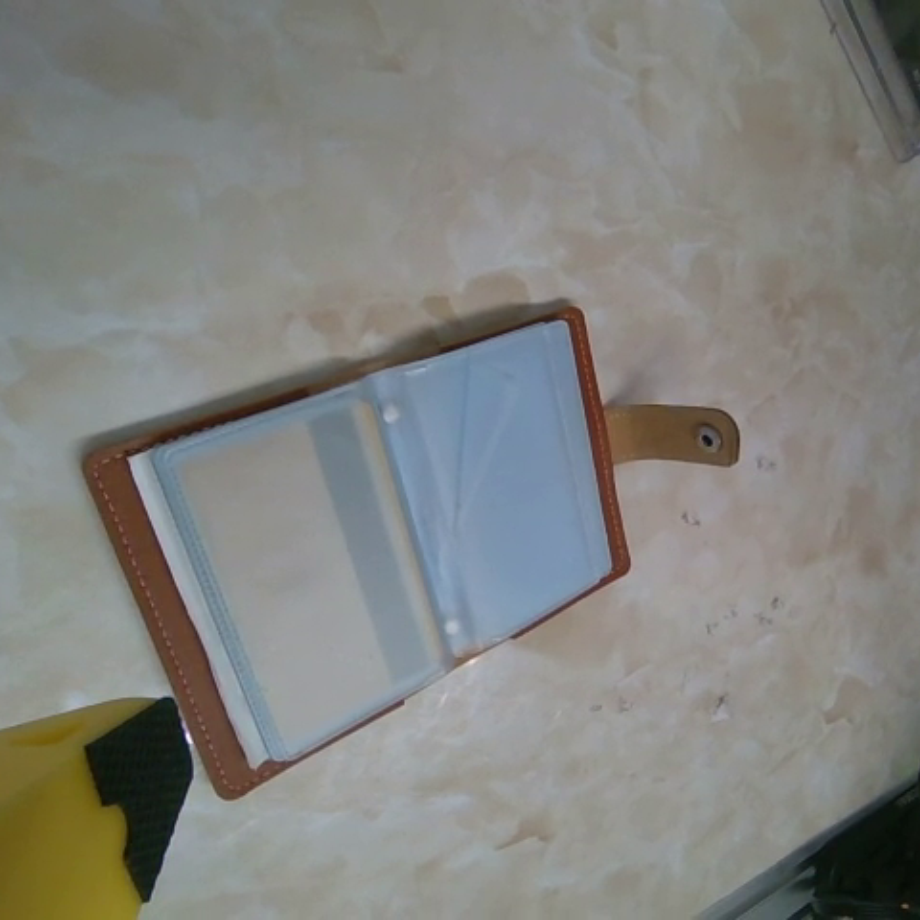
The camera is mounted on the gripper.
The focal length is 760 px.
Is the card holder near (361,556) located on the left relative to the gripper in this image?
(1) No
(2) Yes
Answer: 2
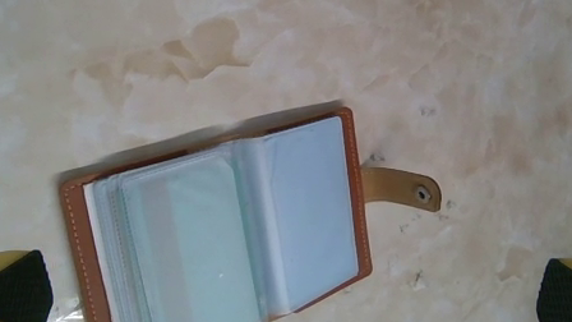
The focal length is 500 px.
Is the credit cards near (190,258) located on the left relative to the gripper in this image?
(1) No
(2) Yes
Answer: 2
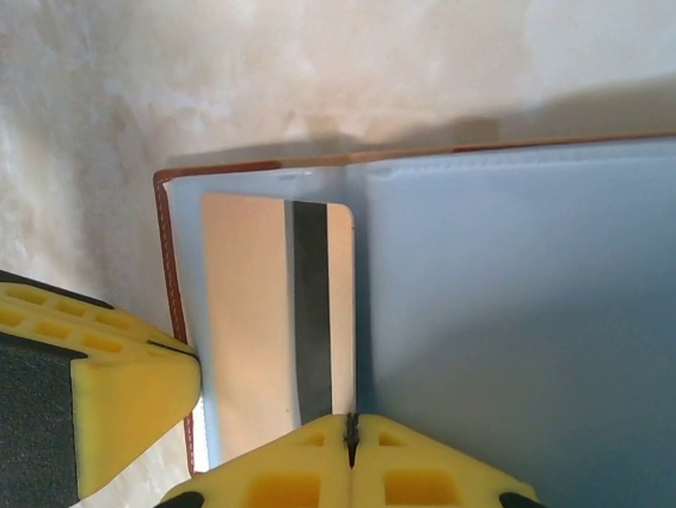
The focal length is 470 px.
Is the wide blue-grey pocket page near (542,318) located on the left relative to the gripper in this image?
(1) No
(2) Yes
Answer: 1
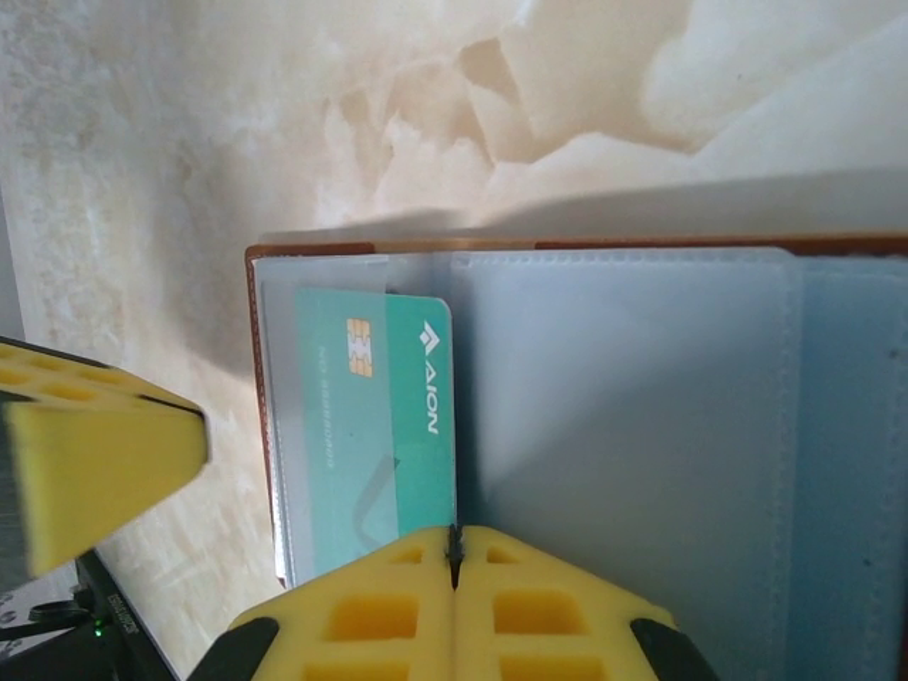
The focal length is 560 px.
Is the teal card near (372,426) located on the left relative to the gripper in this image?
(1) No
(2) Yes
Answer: 2
